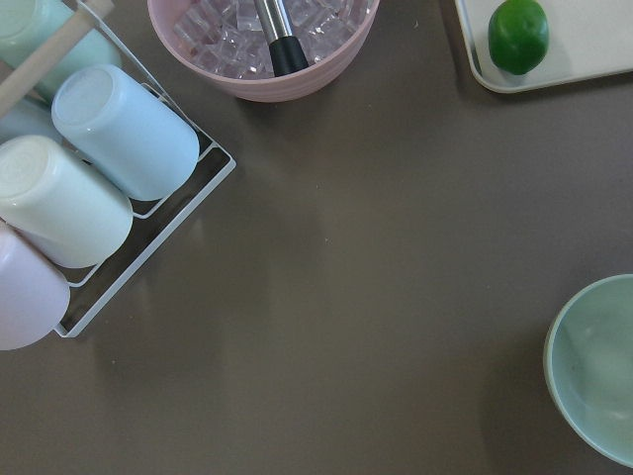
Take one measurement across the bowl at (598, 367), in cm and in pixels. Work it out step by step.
Actual span ~ 10.9 cm
Opposite edges: (587, 286), (587, 443)
Span in pixels = 443 - 286 = 157 px
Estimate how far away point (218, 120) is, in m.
0.454
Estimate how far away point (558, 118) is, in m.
0.417
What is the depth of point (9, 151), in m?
0.297
